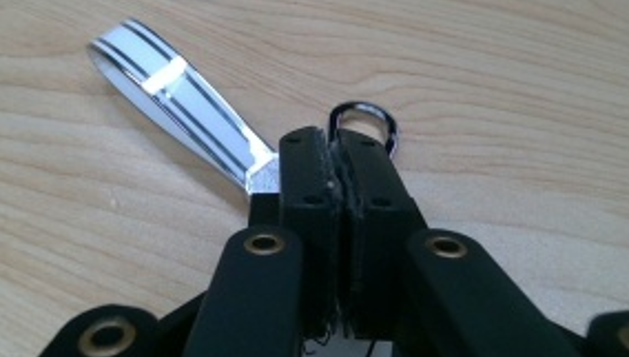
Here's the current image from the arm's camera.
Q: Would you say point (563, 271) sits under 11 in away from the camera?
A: Yep
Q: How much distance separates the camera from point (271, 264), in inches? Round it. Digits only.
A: 3
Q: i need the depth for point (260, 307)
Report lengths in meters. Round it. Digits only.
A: 0.06
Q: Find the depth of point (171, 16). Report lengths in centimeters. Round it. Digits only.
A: 18
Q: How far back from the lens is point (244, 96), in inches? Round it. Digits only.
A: 6
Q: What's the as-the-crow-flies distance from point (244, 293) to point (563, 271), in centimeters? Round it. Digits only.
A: 10
